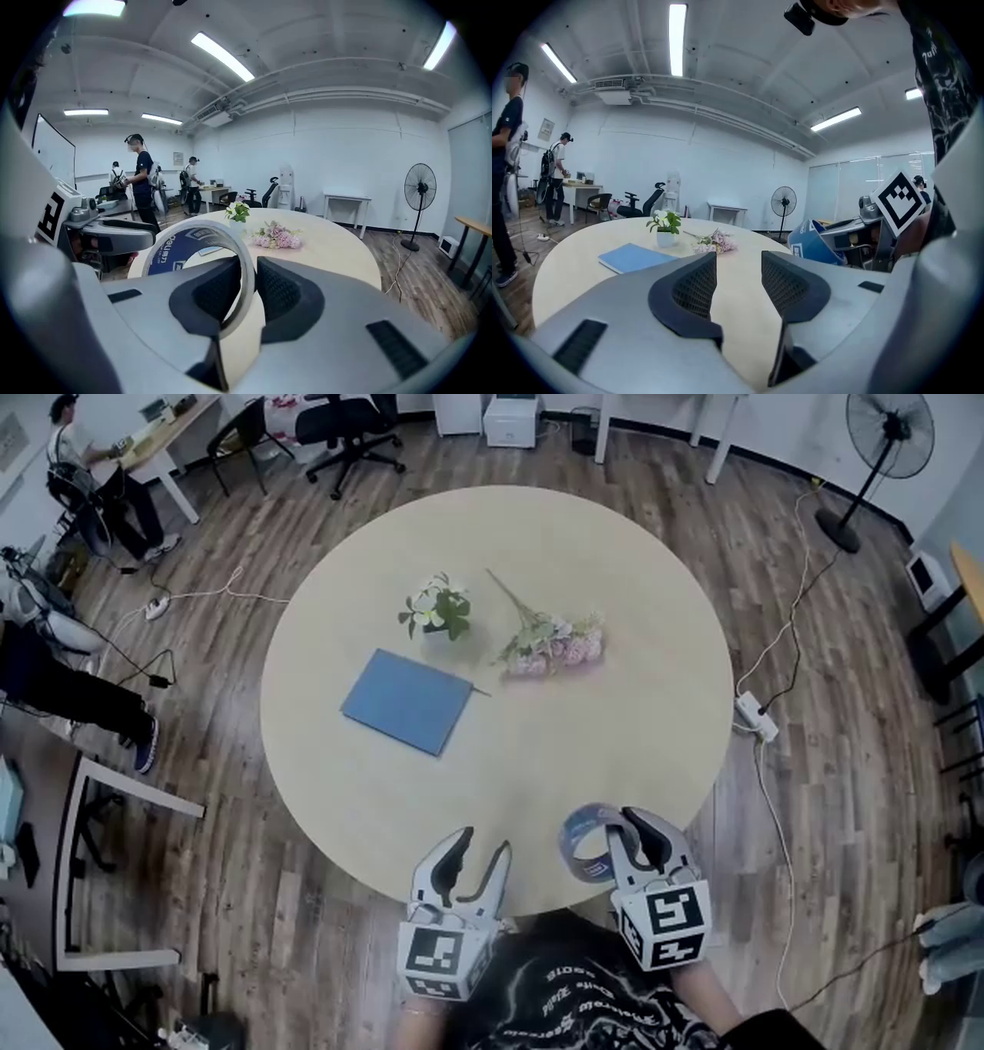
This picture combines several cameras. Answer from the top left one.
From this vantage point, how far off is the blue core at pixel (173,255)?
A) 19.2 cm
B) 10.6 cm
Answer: B) 10.6 cm
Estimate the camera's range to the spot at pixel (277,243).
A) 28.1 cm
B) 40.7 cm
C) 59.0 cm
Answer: B) 40.7 cm
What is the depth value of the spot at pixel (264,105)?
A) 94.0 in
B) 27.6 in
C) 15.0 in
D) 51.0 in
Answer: A) 94.0 in
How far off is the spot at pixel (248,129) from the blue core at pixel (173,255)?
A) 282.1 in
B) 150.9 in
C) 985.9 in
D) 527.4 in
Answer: B) 150.9 in
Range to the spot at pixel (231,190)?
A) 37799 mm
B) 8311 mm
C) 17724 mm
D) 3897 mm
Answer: D) 3897 mm
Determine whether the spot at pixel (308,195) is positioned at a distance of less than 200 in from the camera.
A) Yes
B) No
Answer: A) Yes
